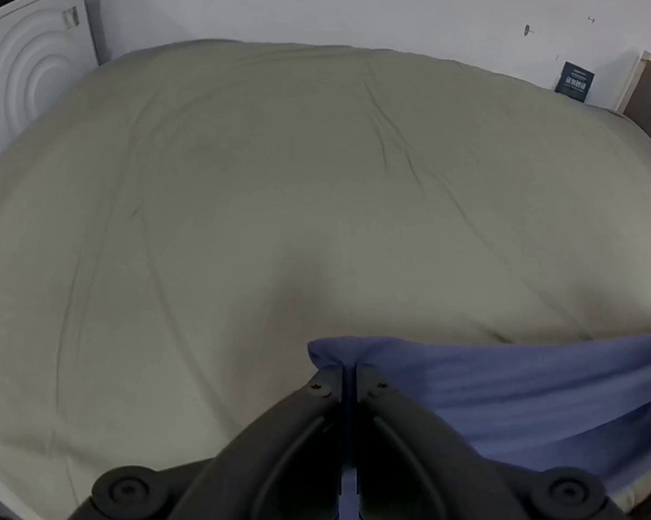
Please tell me the depth of the spot at pixel (523, 60) as seen from the camera. Round it.

81 centimetres.

Farther one, the spot at pixel (443, 286) or the spot at pixel (304, 207)?

The spot at pixel (304, 207).

Camera distance of the spot at pixel (614, 311)? Round it.

26 centimetres.

Compare the spot at pixel (251, 384) with the spot at pixel (297, 98): which one is closer to the camera?

The spot at pixel (251, 384).

Calculate the distance from the spot at pixel (297, 98) to the spot at pixel (443, 286). Round it.

42 centimetres.

Under 20 centimetres from the camera, the spot at pixel (153, 290)? (Y/N)

N.

